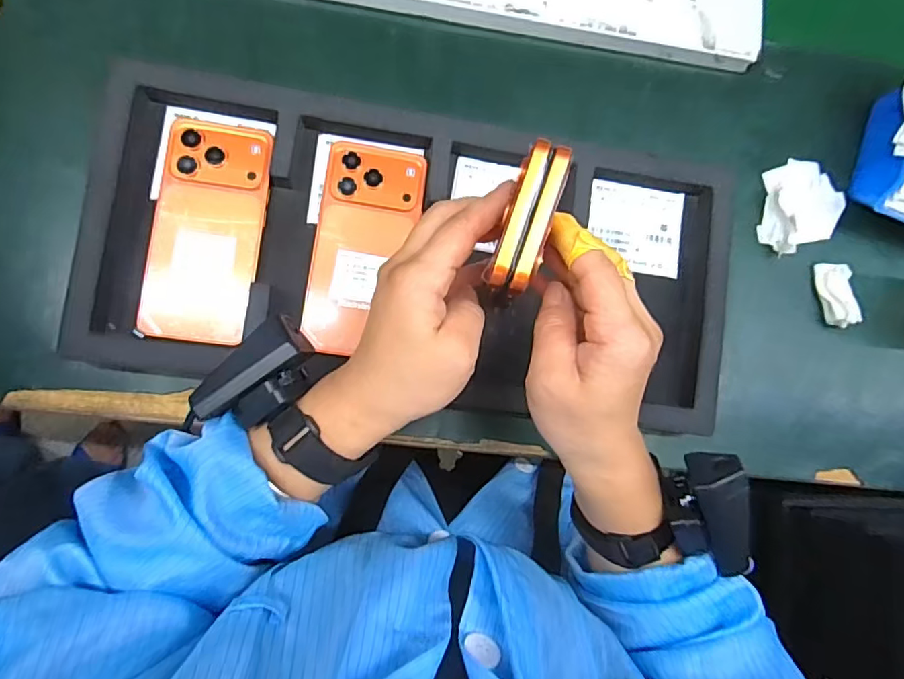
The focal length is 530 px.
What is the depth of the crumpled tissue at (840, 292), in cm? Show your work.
Edges: (828, 263), (845, 328)
Real size ~ 5.9 cm
Apparent size = sqrt((845 - 828)**2 + (328 - 263)**2) = 67 px
Depth = focal length * real size / apparent size = 530 * 5.9 / 67 = 46.7 cm
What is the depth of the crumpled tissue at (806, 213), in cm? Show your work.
Edges: (793, 158), (793, 254)
Real size ~ 8.3 cm
Apparent size = 254 - 158 = 96 px
Depth = focal length * real size / apparent size = 530 * 8.3 / 96 = 45.8 cm
